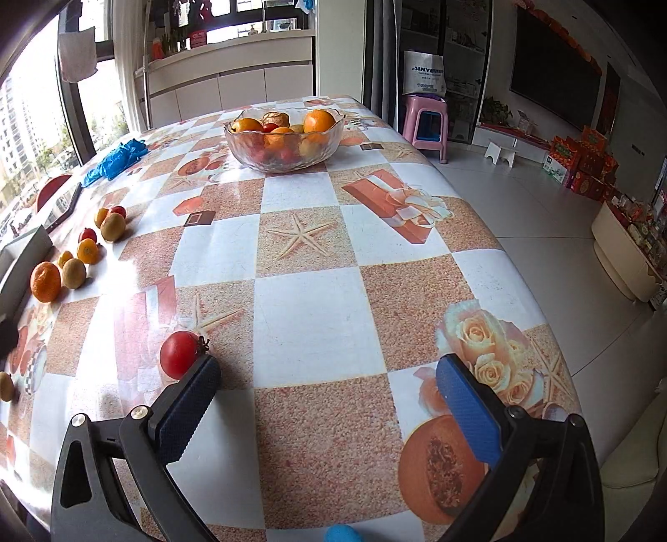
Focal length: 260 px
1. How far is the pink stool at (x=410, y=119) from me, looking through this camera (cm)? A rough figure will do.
129 centimetres
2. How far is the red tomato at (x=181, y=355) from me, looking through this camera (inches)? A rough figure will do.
4 inches
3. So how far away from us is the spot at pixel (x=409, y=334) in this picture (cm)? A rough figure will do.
12 centimetres
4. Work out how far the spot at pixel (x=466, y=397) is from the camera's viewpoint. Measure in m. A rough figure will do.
0.08 metres
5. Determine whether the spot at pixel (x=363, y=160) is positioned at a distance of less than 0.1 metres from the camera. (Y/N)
N
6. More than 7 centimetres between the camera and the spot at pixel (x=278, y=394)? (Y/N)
Y
